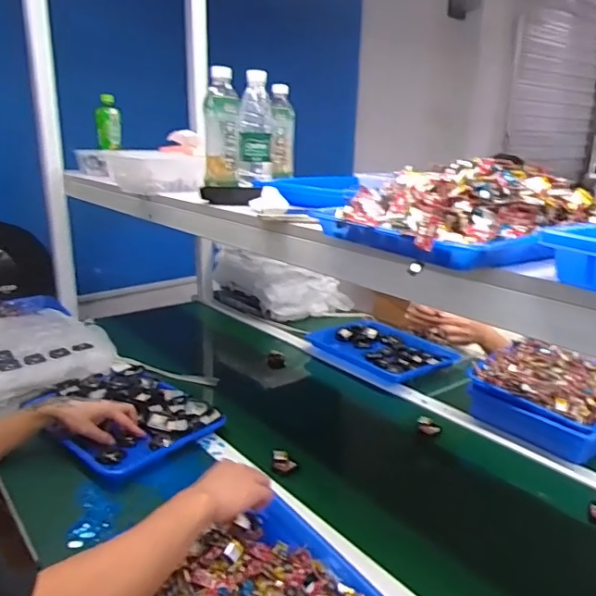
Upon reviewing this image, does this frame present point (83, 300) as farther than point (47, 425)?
Yes

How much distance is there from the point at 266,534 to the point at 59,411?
0.412 m

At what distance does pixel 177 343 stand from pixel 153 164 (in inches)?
33.70

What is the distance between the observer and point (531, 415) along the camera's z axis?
3.115 feet

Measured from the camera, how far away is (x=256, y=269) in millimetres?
1470

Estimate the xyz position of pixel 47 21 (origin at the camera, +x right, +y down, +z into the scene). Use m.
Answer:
(-0.570, -0.628, 1.232)

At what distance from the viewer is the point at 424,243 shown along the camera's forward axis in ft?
1.517

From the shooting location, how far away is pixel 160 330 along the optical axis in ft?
5.487

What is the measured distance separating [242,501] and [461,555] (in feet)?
1.528

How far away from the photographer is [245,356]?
178.3 cm

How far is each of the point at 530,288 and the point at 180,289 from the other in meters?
1.956

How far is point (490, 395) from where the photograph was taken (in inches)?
39.19

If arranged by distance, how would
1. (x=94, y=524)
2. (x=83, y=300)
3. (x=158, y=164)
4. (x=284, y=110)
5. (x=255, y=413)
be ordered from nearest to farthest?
(x=94, y=524) → (x=158, y=164) → (x=284, y=110) → (x=255, y=413) → (x=83, y=300)

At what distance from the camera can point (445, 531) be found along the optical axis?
942 mm

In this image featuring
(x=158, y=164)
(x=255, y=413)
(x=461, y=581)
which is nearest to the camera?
(x=461, y=581)

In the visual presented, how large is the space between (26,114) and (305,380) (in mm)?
1620

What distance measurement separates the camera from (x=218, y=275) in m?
1.678

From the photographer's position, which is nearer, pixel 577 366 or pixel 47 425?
pixel 47 425

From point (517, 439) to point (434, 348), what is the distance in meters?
0.402

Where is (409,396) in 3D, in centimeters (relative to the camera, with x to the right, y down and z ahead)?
(23.4, 20.7, 113.7)

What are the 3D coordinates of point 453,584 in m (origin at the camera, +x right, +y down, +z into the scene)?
(0.239, 0.439, 0.830)

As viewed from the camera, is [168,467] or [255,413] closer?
[168,467]

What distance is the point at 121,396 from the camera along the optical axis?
1.015 metres
